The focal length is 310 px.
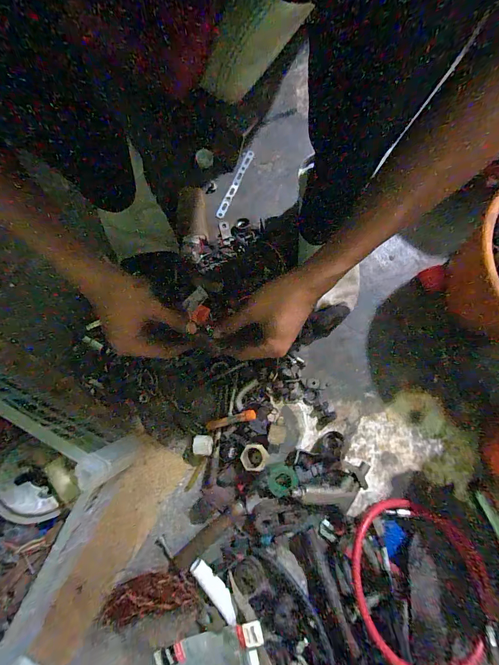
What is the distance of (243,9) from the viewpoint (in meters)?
0.367

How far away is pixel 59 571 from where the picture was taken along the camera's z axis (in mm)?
417

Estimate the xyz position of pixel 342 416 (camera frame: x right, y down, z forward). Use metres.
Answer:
(0.144, 0.130, 0.476)

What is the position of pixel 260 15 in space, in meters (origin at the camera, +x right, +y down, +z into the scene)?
(0.013, -0.378, 0.367)

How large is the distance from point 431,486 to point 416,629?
0.558ft

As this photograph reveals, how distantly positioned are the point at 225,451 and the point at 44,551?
232 mm

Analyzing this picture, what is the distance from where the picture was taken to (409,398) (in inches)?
19.18

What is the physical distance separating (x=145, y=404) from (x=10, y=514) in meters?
0.191

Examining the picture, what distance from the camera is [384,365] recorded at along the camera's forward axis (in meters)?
0.501

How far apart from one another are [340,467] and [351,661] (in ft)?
0.727

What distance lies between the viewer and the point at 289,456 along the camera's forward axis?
1.490 ft

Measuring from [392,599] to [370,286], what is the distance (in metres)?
0.441

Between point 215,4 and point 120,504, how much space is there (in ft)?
2.168

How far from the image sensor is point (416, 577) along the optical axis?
40.8cm

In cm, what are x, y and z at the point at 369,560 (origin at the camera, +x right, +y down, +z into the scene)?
(16.3, 31.0, 41.9)

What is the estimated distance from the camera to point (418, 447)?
0.470 m

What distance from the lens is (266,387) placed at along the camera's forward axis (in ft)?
1.536

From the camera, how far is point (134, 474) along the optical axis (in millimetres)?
449
